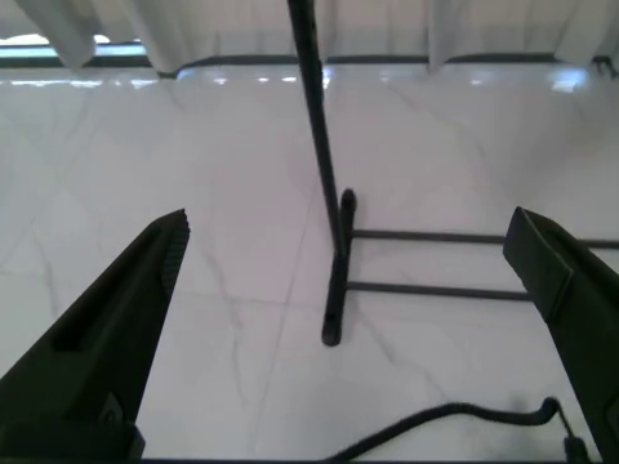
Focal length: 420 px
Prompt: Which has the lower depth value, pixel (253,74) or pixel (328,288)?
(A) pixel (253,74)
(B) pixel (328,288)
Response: (B) pixel (328,288)

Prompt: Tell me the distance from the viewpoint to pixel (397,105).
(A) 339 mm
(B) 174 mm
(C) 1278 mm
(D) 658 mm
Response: (C) 1278 mm

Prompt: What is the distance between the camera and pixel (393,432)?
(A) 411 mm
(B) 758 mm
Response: (B) 758 mm

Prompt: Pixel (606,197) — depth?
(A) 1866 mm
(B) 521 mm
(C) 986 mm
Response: (C) 986 mm

